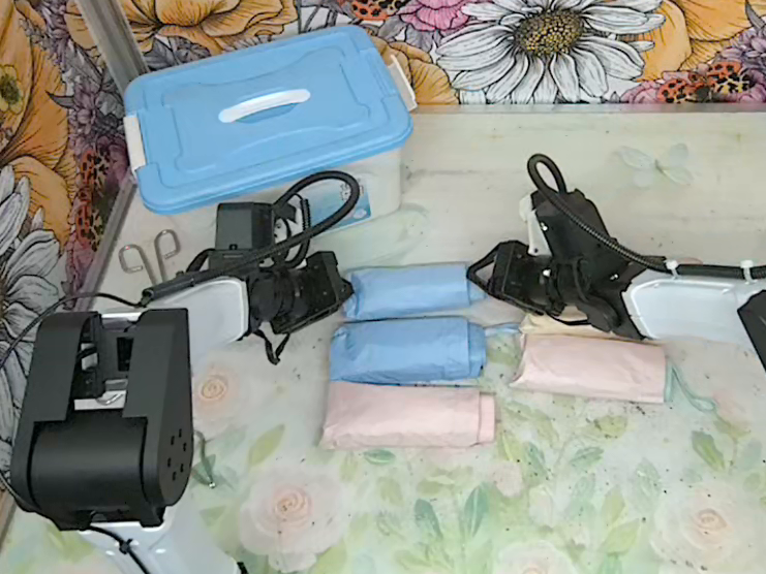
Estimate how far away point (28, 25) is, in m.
0.960
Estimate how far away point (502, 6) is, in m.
1.136
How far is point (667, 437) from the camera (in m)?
0.904
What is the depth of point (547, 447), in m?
0.899
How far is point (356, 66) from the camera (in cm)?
105.2
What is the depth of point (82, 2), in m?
1.070
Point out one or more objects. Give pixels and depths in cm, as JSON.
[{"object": "metal wire tongs", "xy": [164, 230], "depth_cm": 107.9}]
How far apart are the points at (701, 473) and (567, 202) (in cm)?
34.5
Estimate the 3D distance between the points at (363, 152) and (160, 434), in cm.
50.9
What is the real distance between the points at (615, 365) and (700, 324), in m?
0.269
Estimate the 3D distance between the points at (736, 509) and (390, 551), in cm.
37.6
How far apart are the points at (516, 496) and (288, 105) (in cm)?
54.2
